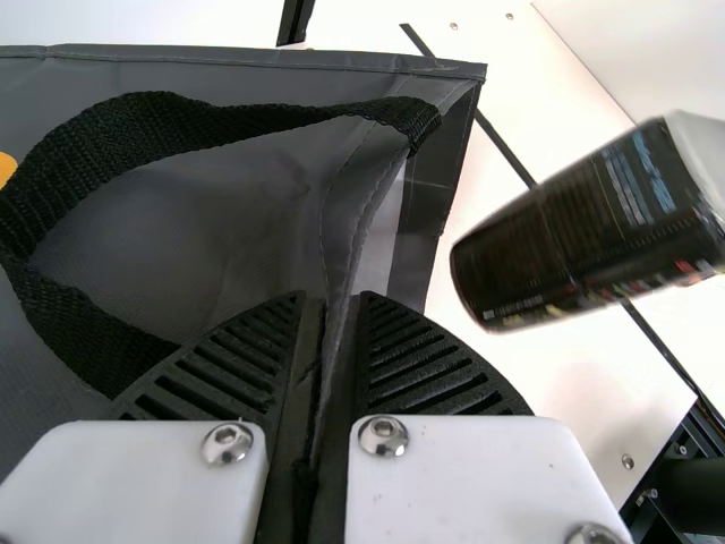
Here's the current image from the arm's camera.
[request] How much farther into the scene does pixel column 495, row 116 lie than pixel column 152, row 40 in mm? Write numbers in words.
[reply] one hundred seventy-eight millimetres
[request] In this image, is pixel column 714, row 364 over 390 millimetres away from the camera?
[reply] yes
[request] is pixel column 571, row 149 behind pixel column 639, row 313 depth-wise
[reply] yes
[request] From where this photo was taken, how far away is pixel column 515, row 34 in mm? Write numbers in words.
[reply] six hundred ninety-five millimetres
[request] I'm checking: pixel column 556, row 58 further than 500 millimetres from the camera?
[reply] yes
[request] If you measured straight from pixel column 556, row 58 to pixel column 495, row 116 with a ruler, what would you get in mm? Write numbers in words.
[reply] two hundred twenty-six millimetres
